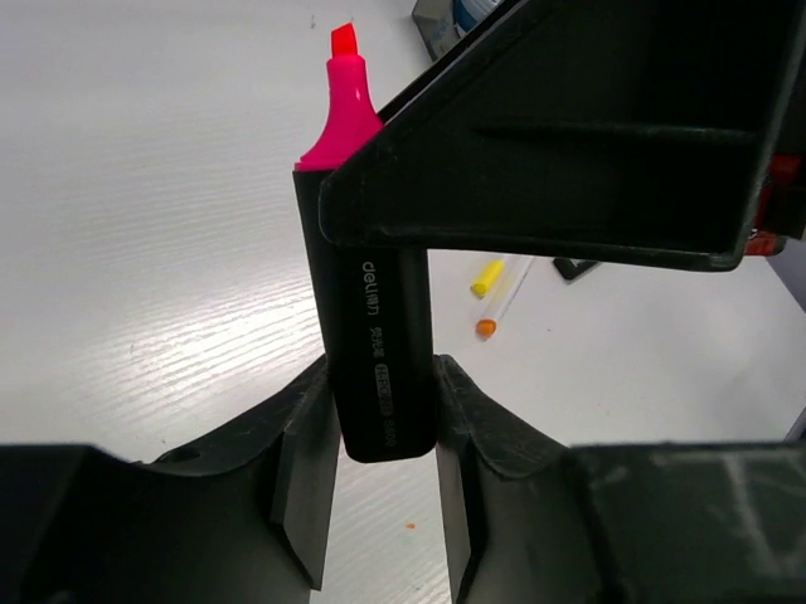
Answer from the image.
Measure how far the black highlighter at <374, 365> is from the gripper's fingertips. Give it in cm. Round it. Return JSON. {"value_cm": 3}
